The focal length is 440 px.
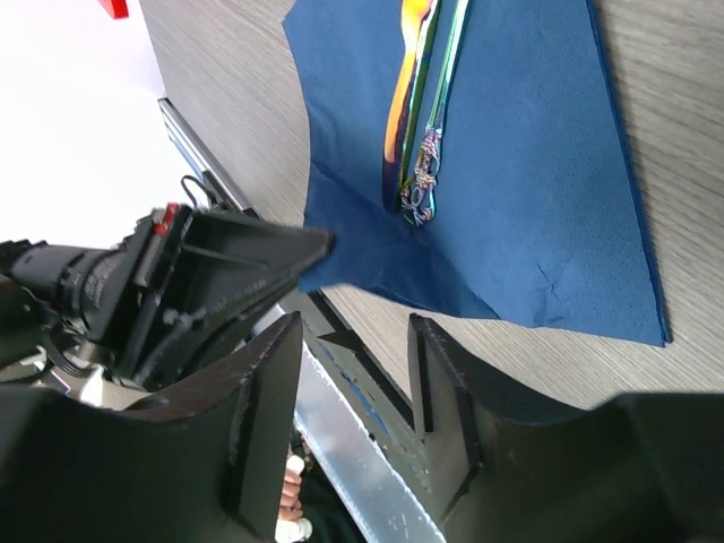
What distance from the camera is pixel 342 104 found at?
266mm

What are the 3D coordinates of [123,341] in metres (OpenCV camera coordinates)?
(-0.121, 0.035, 0.221)

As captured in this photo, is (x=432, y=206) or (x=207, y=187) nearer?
(x=432, y=206)

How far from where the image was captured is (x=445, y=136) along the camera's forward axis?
0.668ft

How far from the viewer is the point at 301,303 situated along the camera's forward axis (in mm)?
513

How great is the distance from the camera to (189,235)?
0.239 metres

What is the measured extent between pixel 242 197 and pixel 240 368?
49.2 cm

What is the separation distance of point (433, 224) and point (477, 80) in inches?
3.22

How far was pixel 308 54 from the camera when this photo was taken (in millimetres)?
276

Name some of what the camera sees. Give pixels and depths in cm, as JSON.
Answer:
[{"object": "napkin", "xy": [532, 170], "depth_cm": 17.1}, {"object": "utensils", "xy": [436, 109], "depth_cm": 19.7}]

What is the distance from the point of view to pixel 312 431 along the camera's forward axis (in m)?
0.812

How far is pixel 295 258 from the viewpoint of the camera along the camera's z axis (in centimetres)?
22.8

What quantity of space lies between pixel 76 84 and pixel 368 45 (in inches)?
25.31

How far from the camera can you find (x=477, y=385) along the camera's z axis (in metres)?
0.086

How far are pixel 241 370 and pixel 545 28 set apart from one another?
141 mm

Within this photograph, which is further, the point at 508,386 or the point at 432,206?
the point at 432,206

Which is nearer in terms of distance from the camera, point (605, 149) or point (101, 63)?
point (605, 149)

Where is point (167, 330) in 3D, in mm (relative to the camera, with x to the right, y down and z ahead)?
(-98, 30, 221)
